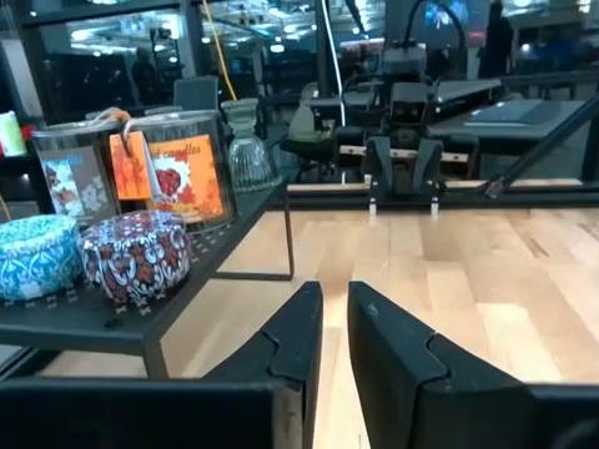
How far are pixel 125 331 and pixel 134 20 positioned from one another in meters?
3.74

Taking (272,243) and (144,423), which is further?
(272,243)

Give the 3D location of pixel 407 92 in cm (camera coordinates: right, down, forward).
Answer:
(13.9, -17.0, 52.4)

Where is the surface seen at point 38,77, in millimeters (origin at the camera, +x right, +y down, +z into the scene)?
(-2243, -1258, 3416)

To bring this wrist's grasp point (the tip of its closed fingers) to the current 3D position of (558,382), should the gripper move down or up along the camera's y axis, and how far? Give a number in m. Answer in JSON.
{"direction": "down", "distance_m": 0.115}

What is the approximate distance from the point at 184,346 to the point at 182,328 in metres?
0.03

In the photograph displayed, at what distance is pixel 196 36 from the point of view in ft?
10.79

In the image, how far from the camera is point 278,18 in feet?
10.21

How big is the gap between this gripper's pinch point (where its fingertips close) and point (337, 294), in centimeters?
38.1

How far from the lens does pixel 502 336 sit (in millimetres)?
388

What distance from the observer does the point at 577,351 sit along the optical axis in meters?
0.36

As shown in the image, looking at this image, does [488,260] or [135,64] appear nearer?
[488,260]

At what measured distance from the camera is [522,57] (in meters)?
2.84

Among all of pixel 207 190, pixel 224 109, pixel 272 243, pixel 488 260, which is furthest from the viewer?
pixel 272 243

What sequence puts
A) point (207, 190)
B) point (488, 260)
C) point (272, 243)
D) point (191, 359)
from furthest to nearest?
point (272, 243) → point (488, 260) → point (191, 359) → point (207, 190)

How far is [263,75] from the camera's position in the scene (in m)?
3.27

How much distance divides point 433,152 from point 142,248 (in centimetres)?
41.6

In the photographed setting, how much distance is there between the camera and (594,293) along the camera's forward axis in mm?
441

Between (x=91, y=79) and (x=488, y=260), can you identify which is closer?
(x=488, y=260)

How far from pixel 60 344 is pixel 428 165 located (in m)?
0.45

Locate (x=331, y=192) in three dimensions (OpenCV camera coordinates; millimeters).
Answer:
(62, -62, 797)

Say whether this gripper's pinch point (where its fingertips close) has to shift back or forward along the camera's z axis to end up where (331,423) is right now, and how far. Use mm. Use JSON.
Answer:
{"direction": "forward", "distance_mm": 199}

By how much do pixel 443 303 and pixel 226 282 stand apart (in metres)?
0.27

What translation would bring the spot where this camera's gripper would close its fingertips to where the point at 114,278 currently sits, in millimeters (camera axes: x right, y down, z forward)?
(-111, 10, 110)

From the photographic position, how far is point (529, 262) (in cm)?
51.8

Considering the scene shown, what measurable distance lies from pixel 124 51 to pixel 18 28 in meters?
0.93

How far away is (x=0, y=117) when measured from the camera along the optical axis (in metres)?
2.28
